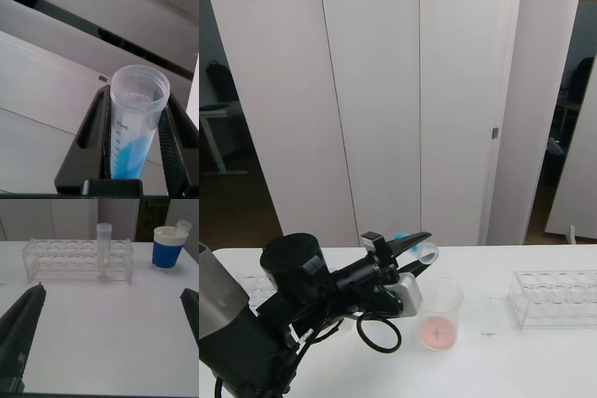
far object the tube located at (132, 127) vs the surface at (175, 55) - the surface at (175, 55)
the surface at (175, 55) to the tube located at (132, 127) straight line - 164 cm
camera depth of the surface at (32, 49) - 91 cm
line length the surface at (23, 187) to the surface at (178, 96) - 111 cm
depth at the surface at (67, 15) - 151 cm
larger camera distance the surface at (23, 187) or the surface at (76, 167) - the surface at (23, 187)
